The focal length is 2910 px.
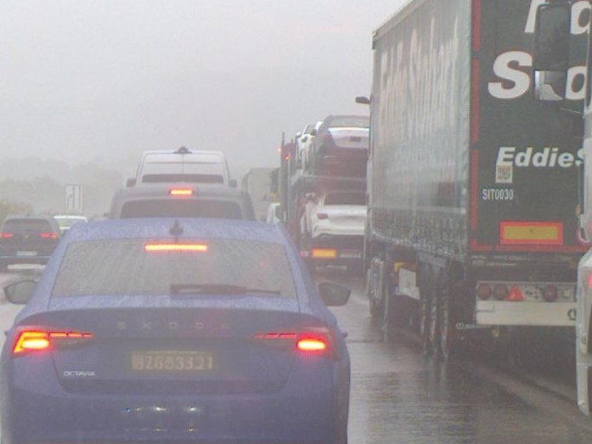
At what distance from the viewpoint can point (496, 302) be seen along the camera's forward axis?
2879 cm

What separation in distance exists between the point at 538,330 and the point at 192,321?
13.0 metres

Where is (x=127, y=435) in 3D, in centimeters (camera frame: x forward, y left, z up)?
(1372, 79, -100)

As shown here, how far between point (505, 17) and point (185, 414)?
13032 millimetres

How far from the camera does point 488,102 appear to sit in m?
26.4

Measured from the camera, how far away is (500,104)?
26449mm

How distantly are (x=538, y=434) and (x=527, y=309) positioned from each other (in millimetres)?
1142

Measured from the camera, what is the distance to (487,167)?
26404mm

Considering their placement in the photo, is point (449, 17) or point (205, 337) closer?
point (205, 337)

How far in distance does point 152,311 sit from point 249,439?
2.47ft

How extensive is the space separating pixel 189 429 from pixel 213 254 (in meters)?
0.83

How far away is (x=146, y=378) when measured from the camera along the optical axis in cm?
1376

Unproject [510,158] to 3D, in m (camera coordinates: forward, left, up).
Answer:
(26.28, -1.92, 0.57)

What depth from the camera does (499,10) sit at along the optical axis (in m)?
26.2

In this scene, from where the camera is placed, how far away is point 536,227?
2645 cm

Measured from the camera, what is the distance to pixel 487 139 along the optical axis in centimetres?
2646

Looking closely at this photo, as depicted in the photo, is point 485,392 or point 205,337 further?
point 485,392

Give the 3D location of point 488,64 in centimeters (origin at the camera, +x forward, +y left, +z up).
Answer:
(2645, -175, 142)

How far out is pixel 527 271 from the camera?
26.5 meters

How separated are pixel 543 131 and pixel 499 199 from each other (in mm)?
731
